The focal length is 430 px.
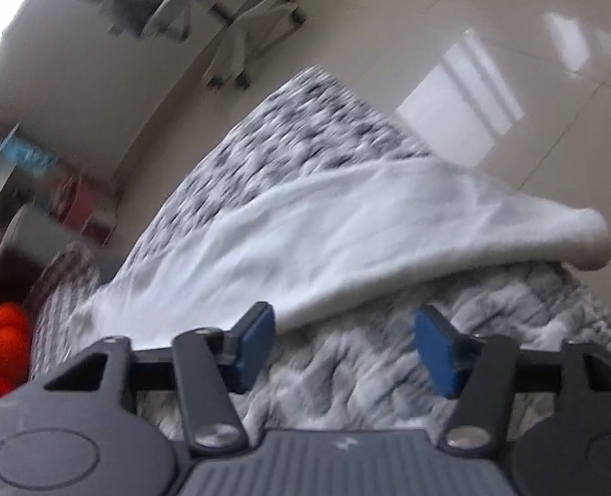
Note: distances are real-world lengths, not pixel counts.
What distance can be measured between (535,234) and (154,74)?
7.458 feet

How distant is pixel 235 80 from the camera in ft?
5.11

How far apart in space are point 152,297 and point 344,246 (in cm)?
18.6

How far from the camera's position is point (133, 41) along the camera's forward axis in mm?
1911

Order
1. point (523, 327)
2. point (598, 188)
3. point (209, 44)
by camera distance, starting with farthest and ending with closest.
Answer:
point (209, 44), point (598, 188), point (523, 327)

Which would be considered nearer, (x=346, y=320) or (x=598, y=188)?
(x=346, y=320)

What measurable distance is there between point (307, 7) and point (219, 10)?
1.221 feet

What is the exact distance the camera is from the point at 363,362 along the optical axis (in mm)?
170

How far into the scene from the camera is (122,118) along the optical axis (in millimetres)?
2121

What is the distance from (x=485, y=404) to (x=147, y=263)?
33.3 centimetres

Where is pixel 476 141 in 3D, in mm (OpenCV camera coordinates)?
(294, -182, 684)

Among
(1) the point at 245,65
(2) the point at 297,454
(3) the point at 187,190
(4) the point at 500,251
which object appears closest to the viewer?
(2) the point at 297,454

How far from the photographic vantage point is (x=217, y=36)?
2.02 m

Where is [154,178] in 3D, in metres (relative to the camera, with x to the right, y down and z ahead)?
(-0.702, -0.311, 1.885)

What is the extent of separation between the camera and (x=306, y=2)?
156.7cm

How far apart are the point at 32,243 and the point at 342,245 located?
89.5cm

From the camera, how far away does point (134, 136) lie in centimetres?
220.5

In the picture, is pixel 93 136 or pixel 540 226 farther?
pixel 93 136

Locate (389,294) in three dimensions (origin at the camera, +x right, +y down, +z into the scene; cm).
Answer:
(3.5, 2.0, 18.1)

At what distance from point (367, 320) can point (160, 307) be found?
184mm

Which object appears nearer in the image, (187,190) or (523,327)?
(523,327)

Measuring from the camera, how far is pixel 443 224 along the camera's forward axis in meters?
0.19

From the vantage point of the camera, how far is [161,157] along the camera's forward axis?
6.397 ft
